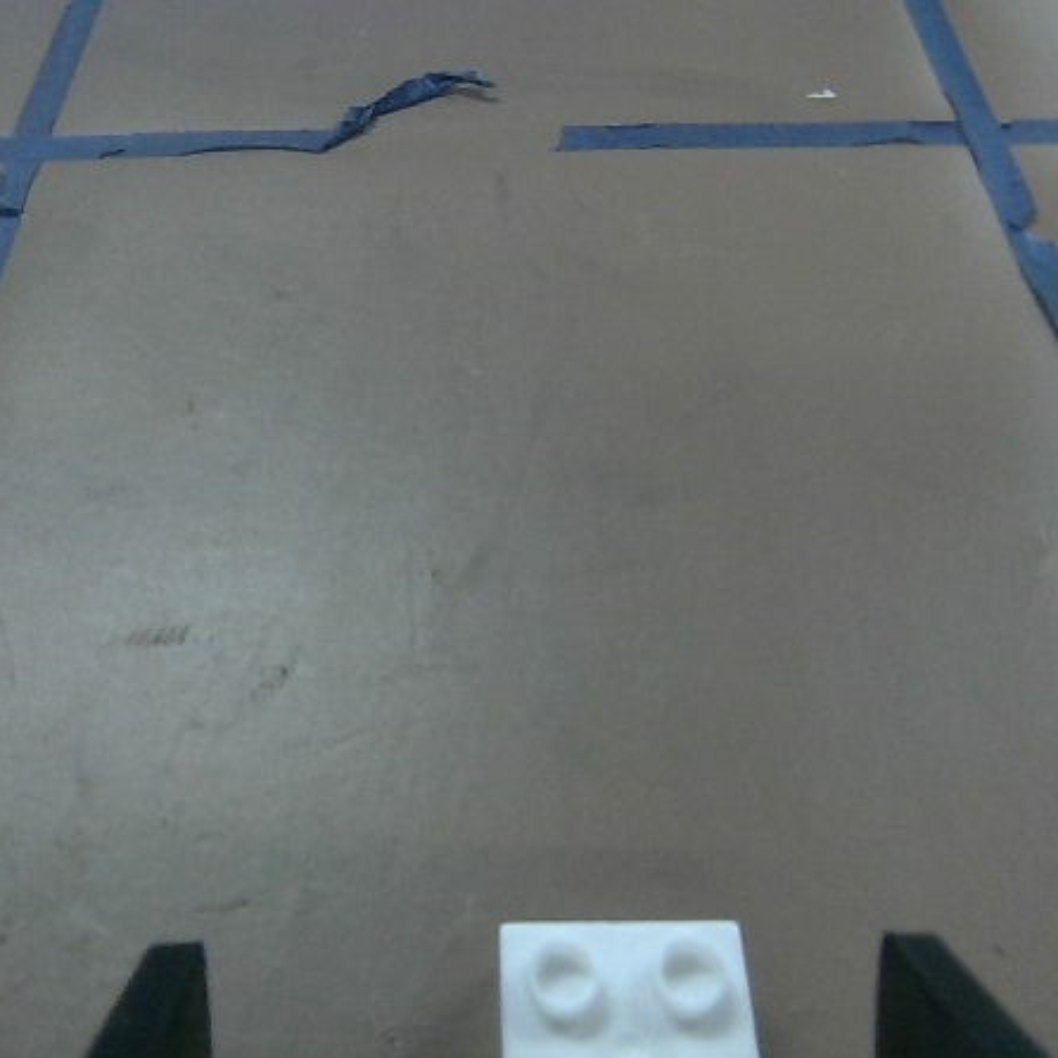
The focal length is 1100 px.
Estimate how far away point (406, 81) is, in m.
0.294
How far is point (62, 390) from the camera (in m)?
0.235
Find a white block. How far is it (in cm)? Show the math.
Location: (627, 1014)
Edges: (504, 1032), (753, 1029)
Apparent size = sqrt((753 - 504)**2 + (1032 - 1029)**2) = 249 px
Actual size ~ 3.1 cm
Depth = focal length * actual size / apparent size = 1100 * 3.1 / 249 = 13.7 cm
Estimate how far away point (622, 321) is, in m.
0.242
